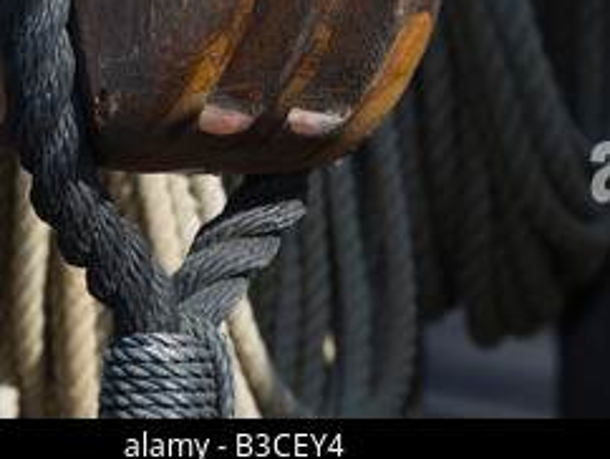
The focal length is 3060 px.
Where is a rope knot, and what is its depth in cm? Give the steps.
Location: (170, 374)
Opposite edges: (102, 384), (230, 366)
Size in the image = sqrt((230 - 102)^2 + (384 - 366)^2) = 129 px
Real size: about 5.9 cm
Distance = focal length * real size / size in the image = 3060 * 5.9 / 129 = 140.0 cm
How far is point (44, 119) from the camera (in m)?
1.377
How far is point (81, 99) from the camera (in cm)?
139.6
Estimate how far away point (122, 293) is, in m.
1.388
